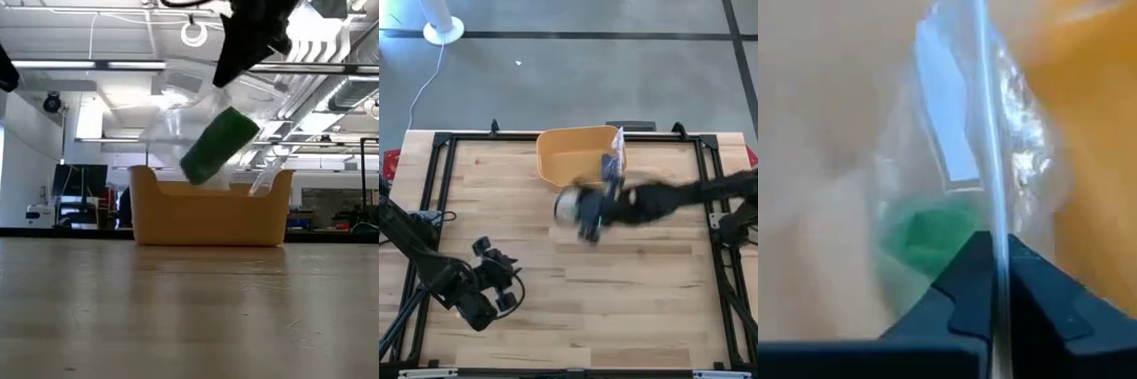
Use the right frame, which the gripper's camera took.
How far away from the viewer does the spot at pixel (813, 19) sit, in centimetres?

34.2 centimetres.

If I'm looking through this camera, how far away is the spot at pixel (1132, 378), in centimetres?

4.0 centimetres.

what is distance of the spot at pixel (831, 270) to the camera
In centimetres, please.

28.8 centimetres.

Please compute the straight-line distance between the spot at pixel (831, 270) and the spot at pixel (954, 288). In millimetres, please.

230 millimetres.

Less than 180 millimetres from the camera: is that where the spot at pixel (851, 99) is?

No.

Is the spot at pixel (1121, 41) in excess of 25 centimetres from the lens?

Yes.

